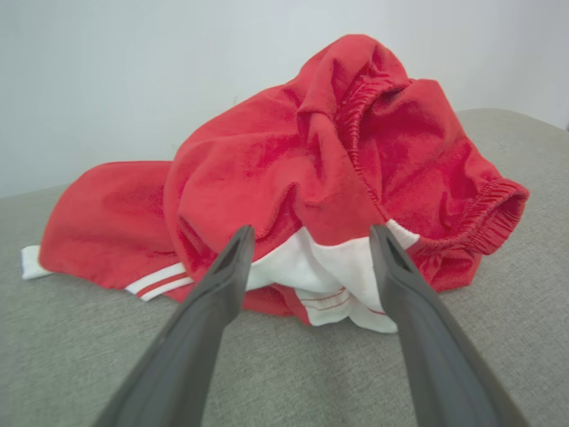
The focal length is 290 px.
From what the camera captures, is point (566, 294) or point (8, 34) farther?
point (8, 34)

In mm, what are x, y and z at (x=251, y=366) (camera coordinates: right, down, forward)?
(-16, 76, 149)

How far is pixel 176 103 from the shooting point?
484 mm

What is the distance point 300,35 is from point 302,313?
0.49 m

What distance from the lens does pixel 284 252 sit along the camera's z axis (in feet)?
0.41

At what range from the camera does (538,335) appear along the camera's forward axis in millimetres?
163

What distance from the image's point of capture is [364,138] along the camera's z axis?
15.2 centimetres

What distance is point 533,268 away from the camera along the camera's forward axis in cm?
20.4

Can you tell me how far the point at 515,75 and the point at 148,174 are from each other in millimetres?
929

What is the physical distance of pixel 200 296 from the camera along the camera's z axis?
0.257 feet

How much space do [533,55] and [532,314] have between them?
0.86 meters

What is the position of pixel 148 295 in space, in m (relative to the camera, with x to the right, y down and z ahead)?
(-0.078, 0.047, 0.175)

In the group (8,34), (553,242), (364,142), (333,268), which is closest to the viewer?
(333,268)

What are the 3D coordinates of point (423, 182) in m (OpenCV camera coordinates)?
(0.076, -0.017, 0.154)

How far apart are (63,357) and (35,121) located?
0.42m

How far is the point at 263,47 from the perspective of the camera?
0.48 m

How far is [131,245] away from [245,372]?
0.10 metres

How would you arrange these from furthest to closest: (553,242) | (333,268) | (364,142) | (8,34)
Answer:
(8,34), (553,242), (364,142), (333,268)

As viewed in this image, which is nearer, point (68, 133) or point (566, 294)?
point (566, 294)

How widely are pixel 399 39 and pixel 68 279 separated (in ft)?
2.08

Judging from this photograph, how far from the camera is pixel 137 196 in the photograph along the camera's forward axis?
0.18 meters

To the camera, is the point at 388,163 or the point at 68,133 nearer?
the point at 388,163

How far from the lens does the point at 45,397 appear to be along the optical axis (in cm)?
13.9
